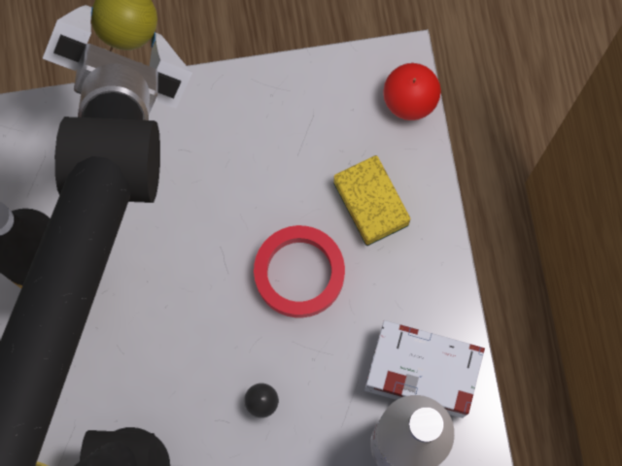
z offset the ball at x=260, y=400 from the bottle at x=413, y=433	0.9 feet
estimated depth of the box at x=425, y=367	4.3 feet
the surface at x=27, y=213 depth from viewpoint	3.9 feet
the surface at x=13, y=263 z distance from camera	3.9 feet
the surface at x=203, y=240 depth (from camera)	4.6 feet
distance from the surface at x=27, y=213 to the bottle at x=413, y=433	1.5 feet
